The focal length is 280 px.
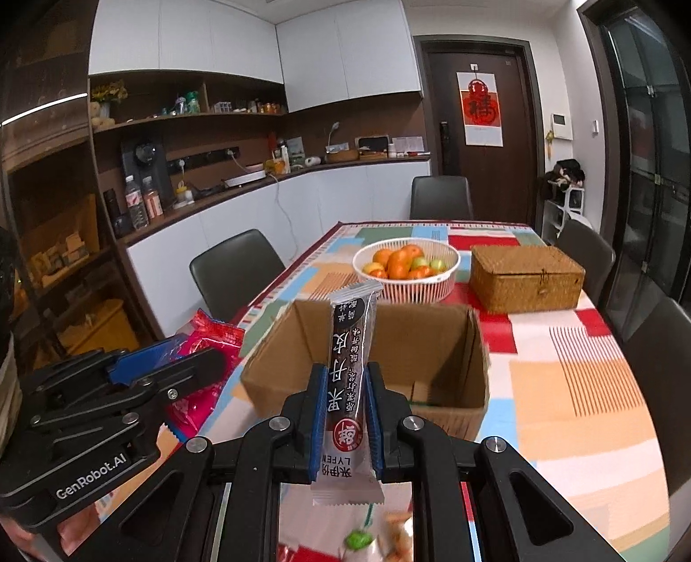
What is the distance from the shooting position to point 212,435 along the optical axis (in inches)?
13.41

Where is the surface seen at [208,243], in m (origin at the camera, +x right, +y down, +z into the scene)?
(-0.625, -0.177, 1.138)

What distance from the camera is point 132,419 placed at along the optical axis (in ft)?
0.198

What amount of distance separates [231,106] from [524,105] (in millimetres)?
2320

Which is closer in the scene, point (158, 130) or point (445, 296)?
point (445, 296)

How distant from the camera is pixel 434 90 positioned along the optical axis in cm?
183.3

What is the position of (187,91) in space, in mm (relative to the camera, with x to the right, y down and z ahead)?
(-939, -1154, 1150)

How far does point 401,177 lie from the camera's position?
1.863 m

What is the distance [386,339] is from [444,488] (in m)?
0.304

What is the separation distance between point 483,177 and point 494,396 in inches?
88.69

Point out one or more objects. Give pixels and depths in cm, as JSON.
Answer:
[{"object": "box", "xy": [430, 328], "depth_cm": 32.2}, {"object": "red packet", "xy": [216, 333], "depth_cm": 13.8}, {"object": "long dark fruit-leather bar", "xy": [347, 382], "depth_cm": 10.6}]

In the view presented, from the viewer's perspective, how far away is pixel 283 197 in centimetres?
168.9

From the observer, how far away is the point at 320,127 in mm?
2110

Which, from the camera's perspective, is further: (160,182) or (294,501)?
(160,182)

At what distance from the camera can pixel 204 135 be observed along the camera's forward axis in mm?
1473

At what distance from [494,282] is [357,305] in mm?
454

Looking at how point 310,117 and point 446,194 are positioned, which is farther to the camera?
point 310,117

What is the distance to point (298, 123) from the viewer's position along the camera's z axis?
214.0cm
